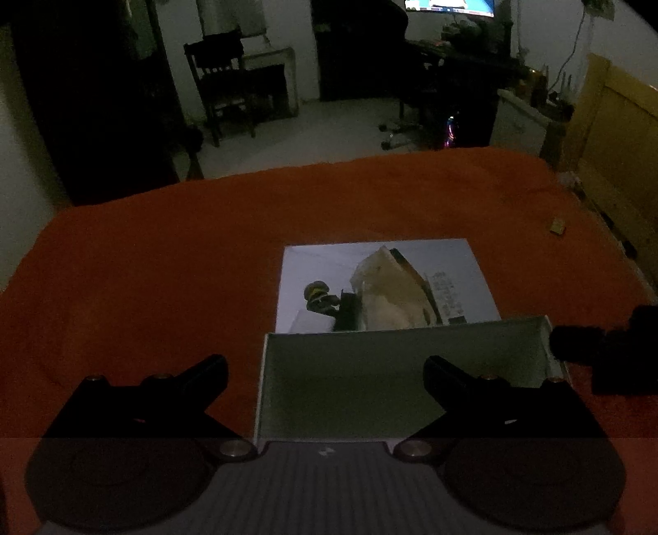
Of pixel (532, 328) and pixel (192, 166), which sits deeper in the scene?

Pixel (192, 166) lies farther out.

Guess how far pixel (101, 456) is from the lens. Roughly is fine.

The camera is 5 cm from pixel (101, 456).

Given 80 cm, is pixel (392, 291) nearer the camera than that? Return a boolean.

True

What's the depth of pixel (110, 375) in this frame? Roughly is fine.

Around 46 cm.

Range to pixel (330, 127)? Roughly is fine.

It's about 229 cm away.

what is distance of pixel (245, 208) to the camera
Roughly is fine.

About 73 cm.

